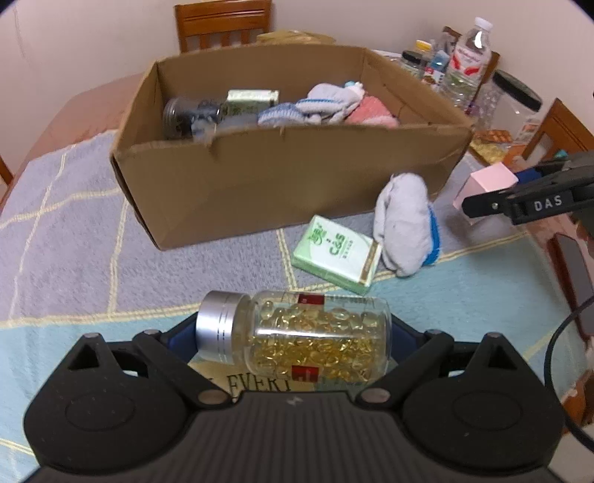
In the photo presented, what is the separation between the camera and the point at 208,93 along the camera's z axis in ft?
1.012

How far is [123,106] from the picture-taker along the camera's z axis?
1.284ft

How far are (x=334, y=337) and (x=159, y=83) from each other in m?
0.340

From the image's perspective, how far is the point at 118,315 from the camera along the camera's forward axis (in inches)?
7.38

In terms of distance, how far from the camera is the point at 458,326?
0.662ft

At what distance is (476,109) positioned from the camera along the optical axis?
33.9 centimetres

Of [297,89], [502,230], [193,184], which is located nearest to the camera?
[193,184]

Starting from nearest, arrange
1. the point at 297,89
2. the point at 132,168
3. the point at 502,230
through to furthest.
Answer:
the point at 132,168 → the point at 502,230 → the point at 297,89

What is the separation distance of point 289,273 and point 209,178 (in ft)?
0.321

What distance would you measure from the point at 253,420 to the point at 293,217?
0.645 ft

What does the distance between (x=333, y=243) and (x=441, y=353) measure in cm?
14.6

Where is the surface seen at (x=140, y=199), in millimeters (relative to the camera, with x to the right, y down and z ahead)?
(-107, -36, 170)

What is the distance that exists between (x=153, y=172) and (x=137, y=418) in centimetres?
14.9

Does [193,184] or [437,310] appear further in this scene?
[437,310]

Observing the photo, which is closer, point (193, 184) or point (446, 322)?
point (193, 184)

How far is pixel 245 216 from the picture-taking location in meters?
0.215

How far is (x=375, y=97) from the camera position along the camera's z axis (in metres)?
0.331

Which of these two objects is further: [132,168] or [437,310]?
[437,310]

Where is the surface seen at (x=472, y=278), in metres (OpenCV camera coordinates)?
(0.173, 0.027, 0.229)

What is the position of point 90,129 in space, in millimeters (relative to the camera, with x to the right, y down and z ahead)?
(-353, -209, 348)

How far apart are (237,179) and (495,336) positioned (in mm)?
169

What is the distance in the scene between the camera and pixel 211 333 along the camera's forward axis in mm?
120

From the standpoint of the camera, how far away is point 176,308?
197 millimetres
